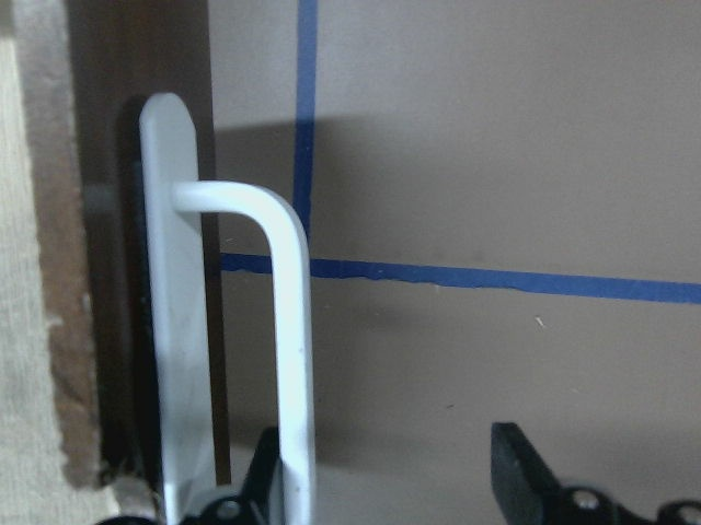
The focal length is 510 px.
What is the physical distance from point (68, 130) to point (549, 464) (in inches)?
10.06

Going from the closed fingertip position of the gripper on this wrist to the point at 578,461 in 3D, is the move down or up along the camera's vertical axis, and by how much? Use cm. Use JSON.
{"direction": "down", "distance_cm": 4.1}

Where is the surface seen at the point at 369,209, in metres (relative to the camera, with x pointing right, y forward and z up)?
(0.009, 0.259, 0.028)

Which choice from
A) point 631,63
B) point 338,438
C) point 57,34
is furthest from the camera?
point 338,438

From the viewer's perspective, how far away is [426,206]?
10.01 inches

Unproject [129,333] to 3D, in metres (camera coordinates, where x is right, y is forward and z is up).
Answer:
(-0.054, 0.123, -0.017)

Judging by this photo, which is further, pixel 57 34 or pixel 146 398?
pixel 146 398

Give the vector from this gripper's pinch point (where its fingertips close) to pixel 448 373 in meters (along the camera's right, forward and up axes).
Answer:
(0.037, 0.101, 0.002)

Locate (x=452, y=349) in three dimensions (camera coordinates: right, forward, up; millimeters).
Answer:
(52, 260, -43)

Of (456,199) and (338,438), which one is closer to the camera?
(456,199)

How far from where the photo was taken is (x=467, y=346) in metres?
0.26

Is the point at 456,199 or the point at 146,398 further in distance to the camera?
the point at 456,199

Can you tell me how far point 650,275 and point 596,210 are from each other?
0.130 feet

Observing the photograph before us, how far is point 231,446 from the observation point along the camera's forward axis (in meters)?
0.29

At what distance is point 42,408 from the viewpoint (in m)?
0.18

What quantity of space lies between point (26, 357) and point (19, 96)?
9.0 cm

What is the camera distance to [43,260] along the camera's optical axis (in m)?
0.11

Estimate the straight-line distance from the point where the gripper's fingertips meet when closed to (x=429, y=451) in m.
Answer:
0.12

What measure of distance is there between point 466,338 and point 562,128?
0.365ft

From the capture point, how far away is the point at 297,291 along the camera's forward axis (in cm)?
12.8

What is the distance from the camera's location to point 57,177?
10.9 centimetres

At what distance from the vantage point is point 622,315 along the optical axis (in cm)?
24.4

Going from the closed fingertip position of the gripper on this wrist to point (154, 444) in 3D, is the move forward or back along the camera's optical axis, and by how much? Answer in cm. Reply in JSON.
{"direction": "back", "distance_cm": 2.8}

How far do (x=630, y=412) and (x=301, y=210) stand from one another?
19.2 centimetres

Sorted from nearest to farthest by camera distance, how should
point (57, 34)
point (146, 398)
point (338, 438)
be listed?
point (57, 34)
point (146, 398)
point (338, 438)

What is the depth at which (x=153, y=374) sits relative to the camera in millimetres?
132
